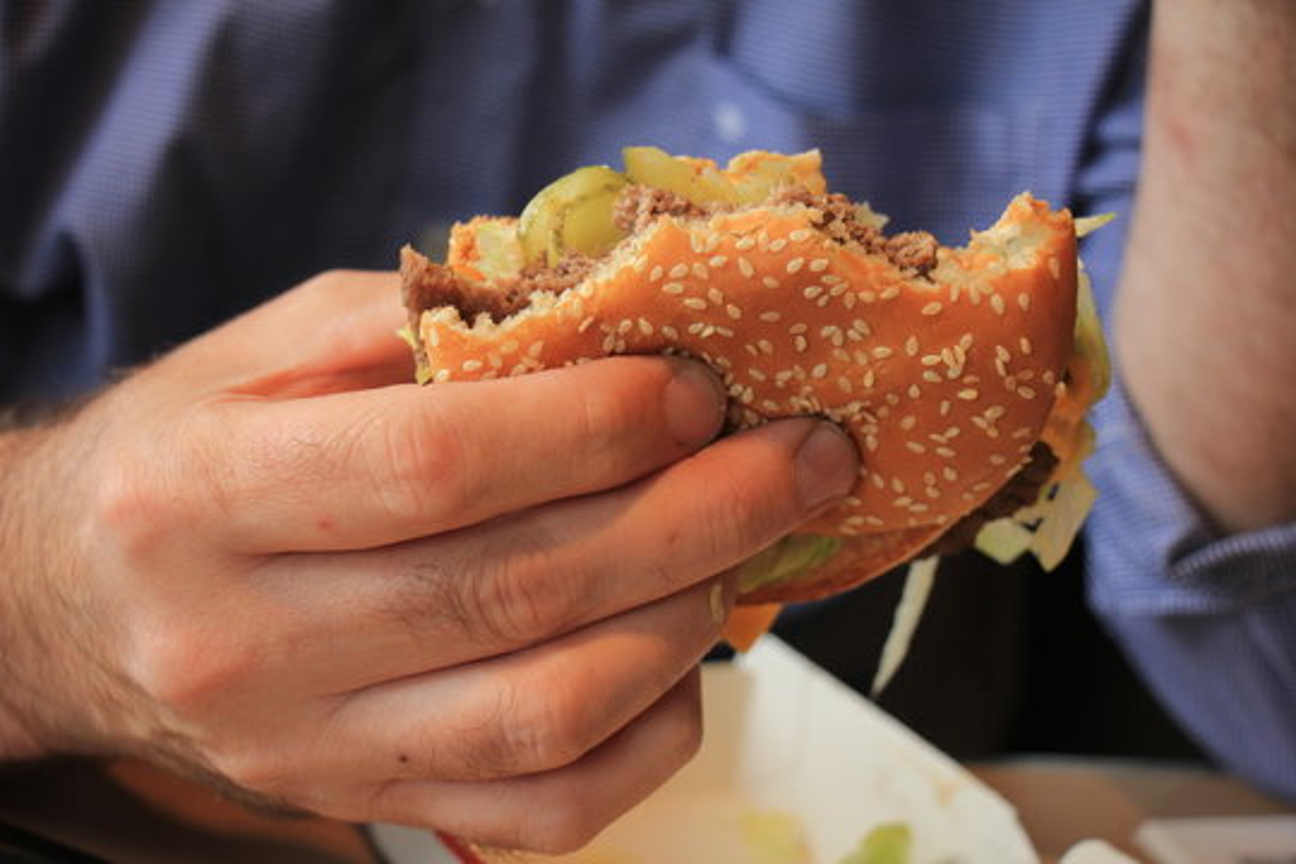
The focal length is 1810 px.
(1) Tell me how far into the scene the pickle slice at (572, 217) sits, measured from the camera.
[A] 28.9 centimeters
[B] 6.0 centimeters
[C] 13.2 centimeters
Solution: [A]
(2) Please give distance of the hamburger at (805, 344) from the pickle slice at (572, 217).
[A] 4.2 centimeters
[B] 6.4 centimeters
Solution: [A]
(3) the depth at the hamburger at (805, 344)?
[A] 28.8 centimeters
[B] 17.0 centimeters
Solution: [A]
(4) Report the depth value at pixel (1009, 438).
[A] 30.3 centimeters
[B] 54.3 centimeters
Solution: [A]
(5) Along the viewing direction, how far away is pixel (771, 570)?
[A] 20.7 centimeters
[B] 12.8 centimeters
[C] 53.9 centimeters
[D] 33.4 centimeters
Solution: [D]
